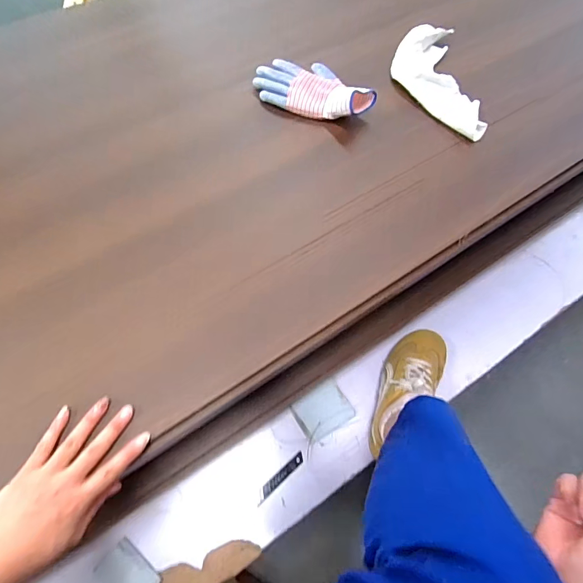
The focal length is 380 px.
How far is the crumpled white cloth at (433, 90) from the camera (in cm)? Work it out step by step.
Opposite edges: (427, 24), (470, 140)
True size ≈ 21.4 cm
Apparent size = sqrt((470 - 427)^2 + (140 - 24)^2) = 124 px
Distance from the camera = focal length * true size / apparent size = 380 * 21.4 / 124 = 65.6 cm
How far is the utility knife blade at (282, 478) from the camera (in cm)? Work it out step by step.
Opposite edges: (259, 497), (302, 454)
True size ≈ 9.8 cm
Apparent size = sqrt((302 - 259)^2 + (497 - 454)^2) = 61 px
Distance from the camera = focal length * true size / apparent size = 380 * 9.8 / 61 = 61.0 cm
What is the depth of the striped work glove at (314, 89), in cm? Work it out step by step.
Opposite edges: (257, 67), (373, 105)
True size ≈ 20.1 cm
Apparent size = sqrt((373 - 257)^2 + (105 - 67)^2) = 122 px
Distance from the camera = focal length * true size / apparent size = 380 * 20.1 / 122 = 62.6 cm
